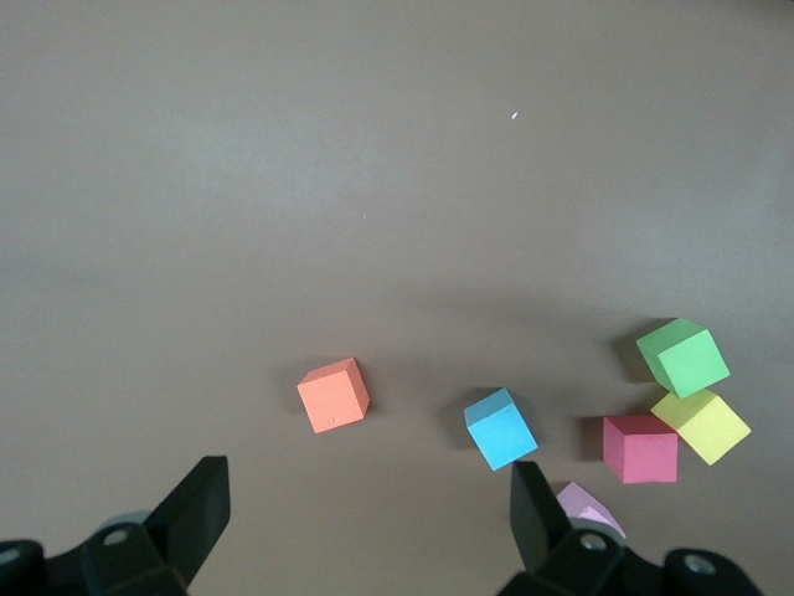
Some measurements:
**Question:** Please estimate the fingertips' distance from the red block located at column 335, row 396.
A. 66.9 cm B. 22.1 cm C. 38.4 cm
**Answer:** C. 38.4 cm

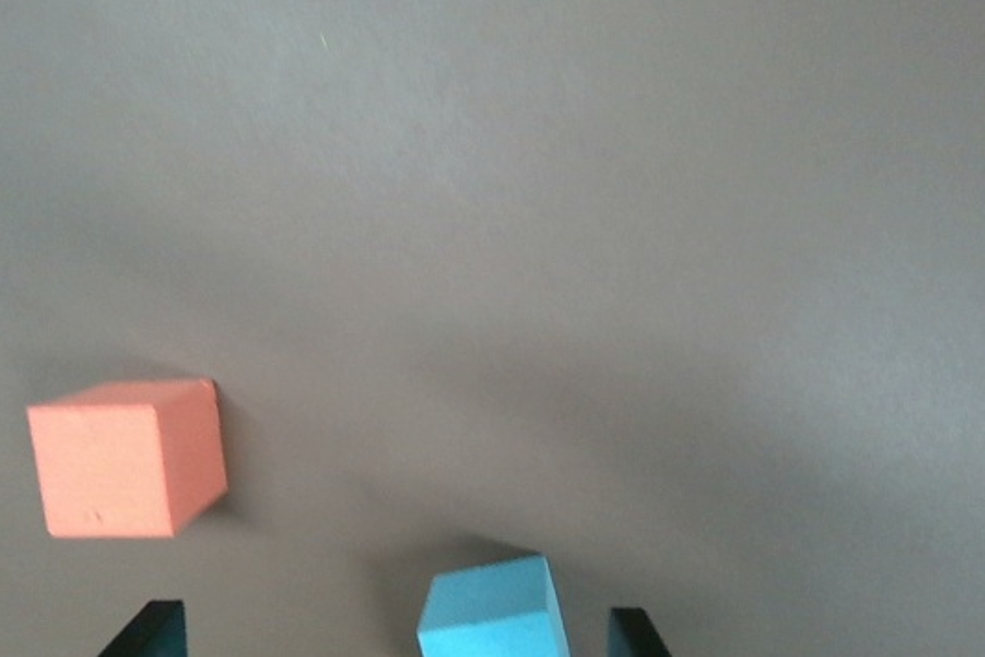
**Question:** Please estimate the fingertips' distance from the block located at column 126, row 452.
A. 19.6 cm B. 8.9 cm
**Answer:** A. 19.6 cm

